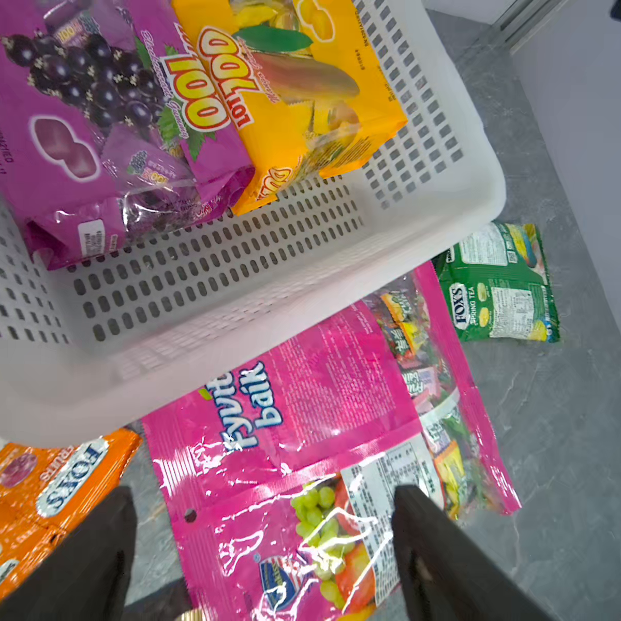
Along the gripper's pointing direction, the basket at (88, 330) lies ahead of the fingertips by 5.3 inches.
The separation between the fingertips and the green bag at (491, 270) measures 14.2 inches.
From the end effector fingertips to the magenta bag at (108, 171) it is 7.0 inches.
